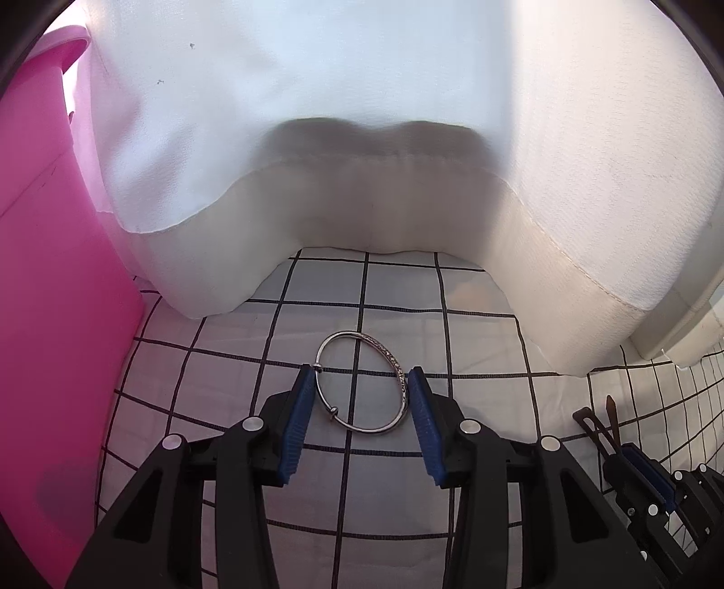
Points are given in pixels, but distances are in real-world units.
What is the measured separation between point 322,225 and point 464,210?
87 mm

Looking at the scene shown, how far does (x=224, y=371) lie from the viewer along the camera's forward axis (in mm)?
128

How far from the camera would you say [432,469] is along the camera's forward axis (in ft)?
0.226

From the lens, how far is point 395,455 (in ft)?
0.348

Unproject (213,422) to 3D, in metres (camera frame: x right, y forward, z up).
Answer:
(-0.072, 0.111, -0.058)

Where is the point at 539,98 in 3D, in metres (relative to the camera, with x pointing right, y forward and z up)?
(0.069, 0.070, 0.080)

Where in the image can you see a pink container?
(54, 295)

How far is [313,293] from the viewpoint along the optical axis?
0.522 feet

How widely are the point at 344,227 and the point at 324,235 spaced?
1.5 centimetres

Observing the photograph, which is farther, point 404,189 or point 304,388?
point 404,189

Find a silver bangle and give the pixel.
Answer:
(362,383)

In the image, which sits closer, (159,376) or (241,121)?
(241,121)

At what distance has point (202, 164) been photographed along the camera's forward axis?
0.093 m

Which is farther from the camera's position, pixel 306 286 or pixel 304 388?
pixel 306 286

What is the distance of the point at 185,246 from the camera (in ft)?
0.368

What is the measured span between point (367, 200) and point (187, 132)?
105 mm

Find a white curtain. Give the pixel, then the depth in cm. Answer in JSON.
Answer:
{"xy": [362, 135], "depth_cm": 12.4}

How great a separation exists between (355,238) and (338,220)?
17 millimetres

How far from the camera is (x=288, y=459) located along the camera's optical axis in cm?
6.7

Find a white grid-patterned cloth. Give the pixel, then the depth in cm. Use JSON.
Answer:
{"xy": [226, 362], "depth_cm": 13.1}

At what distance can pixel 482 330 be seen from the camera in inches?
5.67
